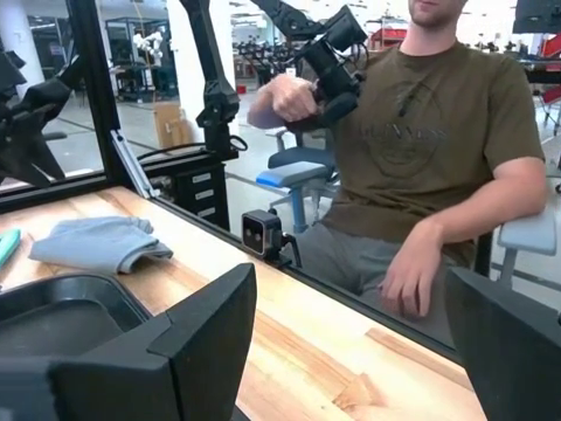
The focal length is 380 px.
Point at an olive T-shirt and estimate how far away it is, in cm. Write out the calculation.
Location: (441, 123)
Edges: (333, 132), (543, 156)
Apparent span = sqrt((543 - 333)^2 + (156 - 132)^2) = 211 px
True span ≈ 37.1 cm
Distance from the camera = focal length * true span / apparent span = 380 * 37.1 / 211 = 66.8 cm
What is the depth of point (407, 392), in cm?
28.5
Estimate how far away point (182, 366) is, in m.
0.061
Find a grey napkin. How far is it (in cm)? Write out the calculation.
Location: (99, 244)
Edges: (33, 244), (164, 244)
Apparent span = 164 - 33 = 131 px
True span ≈ 16.3 cm
Distance from the camera = focal length * true span / apparent span = 380 * 16.3 / 131 = 47.3 cm
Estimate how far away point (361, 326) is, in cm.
35.5
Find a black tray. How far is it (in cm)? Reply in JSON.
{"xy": [56, 316], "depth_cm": 36.7}
